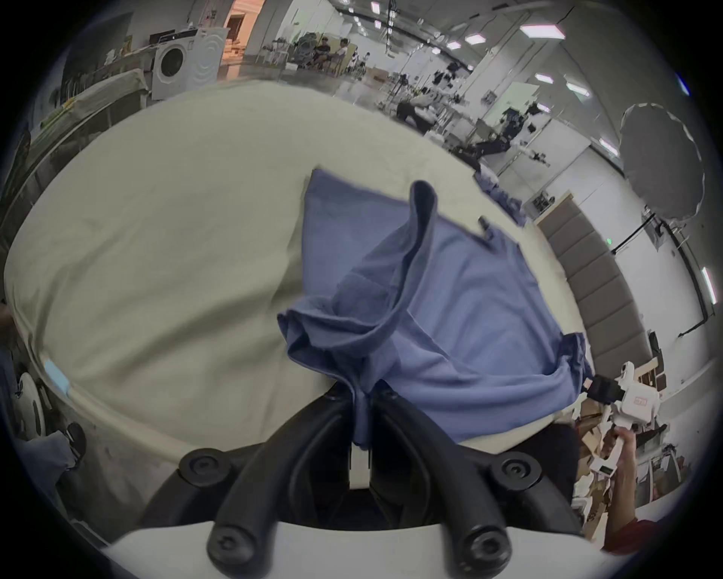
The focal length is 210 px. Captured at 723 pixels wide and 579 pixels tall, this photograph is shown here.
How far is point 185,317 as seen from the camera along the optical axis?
0.427 feet

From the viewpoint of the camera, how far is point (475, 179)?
776 millimetres

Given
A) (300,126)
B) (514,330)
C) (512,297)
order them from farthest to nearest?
(300,126)
(512,297)
(514,330)

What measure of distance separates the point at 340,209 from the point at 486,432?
0.318 meters

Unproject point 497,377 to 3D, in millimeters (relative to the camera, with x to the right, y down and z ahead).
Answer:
(160, 102, 205)

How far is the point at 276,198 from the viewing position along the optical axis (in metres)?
0.234

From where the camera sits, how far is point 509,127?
1664mm

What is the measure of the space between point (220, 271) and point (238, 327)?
0.055m

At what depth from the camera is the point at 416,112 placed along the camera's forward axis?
2.787 metres

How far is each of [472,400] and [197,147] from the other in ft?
1.681

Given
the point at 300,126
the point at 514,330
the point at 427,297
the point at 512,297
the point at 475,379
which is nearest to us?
the point at 475,379

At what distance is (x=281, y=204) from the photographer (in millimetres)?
233

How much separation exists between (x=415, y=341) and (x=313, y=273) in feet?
0.389

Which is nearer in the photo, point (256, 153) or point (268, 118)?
point (256, 153)

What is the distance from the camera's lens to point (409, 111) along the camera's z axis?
9.279 ft

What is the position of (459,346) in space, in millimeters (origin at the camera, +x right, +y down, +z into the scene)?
(108, 62, 216)

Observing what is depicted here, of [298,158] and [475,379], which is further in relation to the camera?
[298,158]

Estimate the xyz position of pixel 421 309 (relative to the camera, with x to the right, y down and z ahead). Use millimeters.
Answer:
(65, 20, 223)

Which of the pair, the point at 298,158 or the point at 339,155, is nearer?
the point at 298,158

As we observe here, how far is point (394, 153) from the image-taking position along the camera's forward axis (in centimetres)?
48.7

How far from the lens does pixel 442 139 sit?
271.7 cm

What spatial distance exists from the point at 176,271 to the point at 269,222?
0.358 ft

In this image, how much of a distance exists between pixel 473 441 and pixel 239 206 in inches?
14.42
